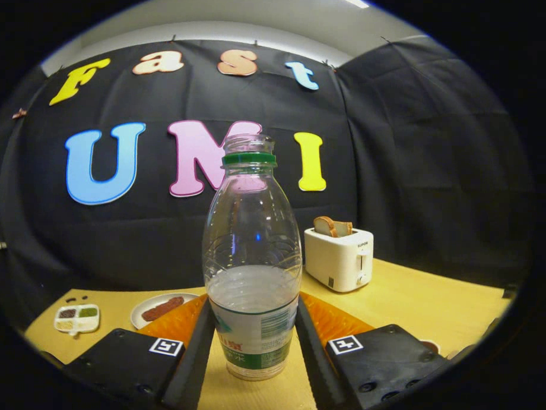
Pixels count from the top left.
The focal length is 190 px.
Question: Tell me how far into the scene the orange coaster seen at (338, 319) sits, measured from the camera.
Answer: 9.2 centimeters

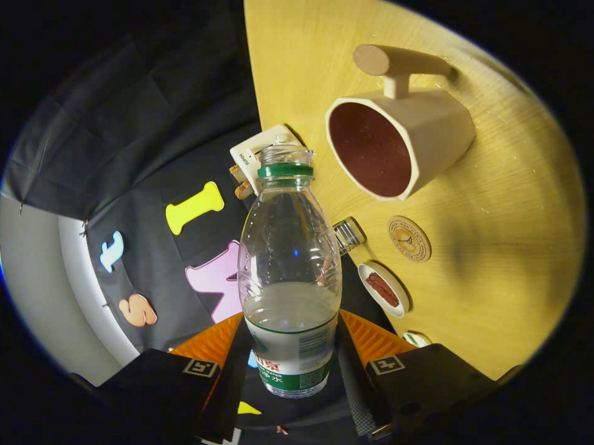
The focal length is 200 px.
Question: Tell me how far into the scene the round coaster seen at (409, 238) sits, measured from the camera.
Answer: 29.3 centimeters

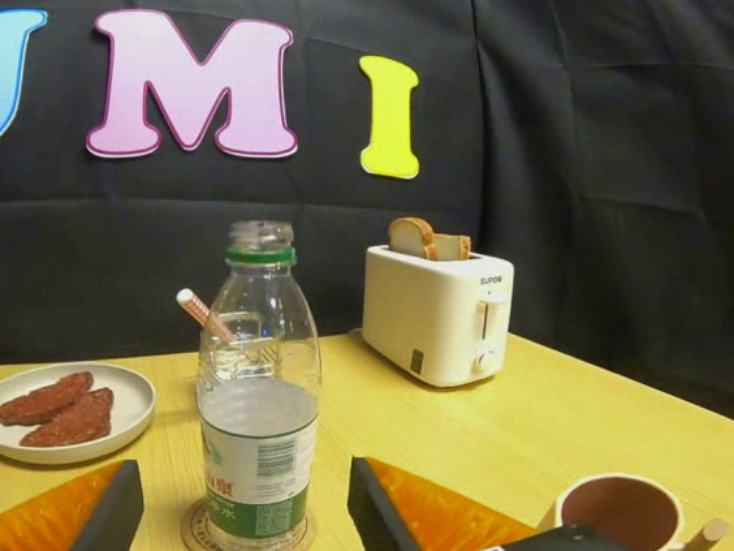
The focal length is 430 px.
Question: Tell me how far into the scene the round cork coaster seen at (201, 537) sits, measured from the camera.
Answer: 20.3 centimeters

